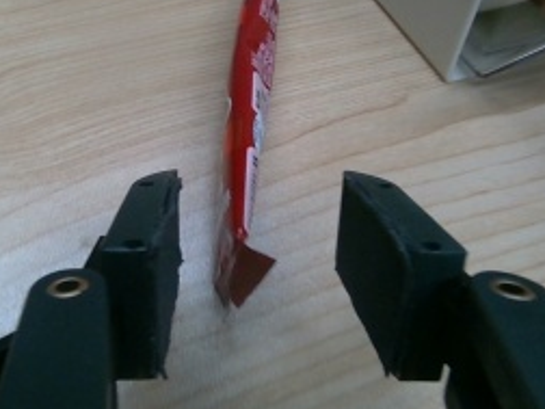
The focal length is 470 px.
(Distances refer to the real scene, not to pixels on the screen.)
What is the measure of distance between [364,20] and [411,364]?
15.9 centimetres

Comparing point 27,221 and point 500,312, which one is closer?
point 500,312

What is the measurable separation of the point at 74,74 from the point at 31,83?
14 millimetres

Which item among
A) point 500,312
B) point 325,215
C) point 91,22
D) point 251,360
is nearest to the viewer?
point 500,312

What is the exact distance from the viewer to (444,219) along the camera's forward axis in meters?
0.152

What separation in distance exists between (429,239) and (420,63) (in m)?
0.133

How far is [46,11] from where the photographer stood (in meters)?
0.164

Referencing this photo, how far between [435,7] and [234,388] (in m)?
0.150

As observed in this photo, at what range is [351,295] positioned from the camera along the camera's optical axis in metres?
0.096

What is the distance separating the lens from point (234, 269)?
101 millimetres

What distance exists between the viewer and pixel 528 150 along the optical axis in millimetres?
175

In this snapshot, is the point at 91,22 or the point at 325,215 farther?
the point at 91,22

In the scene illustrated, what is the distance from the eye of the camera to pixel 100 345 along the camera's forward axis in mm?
56

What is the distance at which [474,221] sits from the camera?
15.4 centimetres

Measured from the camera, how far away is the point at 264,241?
135 mm

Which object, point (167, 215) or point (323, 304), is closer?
point (167, 215)

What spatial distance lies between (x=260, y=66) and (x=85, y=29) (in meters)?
0.073

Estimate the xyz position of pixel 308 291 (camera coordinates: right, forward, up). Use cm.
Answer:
(0.9, 13.0, -2.3)

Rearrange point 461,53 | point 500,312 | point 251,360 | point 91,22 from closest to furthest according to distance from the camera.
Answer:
point 500,312, point 251,360, point 91,22, point 461,53

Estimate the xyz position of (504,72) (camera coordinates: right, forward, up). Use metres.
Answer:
(0.092, 0.197, 0.053)

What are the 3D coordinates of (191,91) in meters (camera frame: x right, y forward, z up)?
(-0.028, 0.158, 0.039)

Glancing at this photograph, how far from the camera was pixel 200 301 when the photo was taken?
0.121 metres

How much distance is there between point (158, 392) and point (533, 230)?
0.122 metres
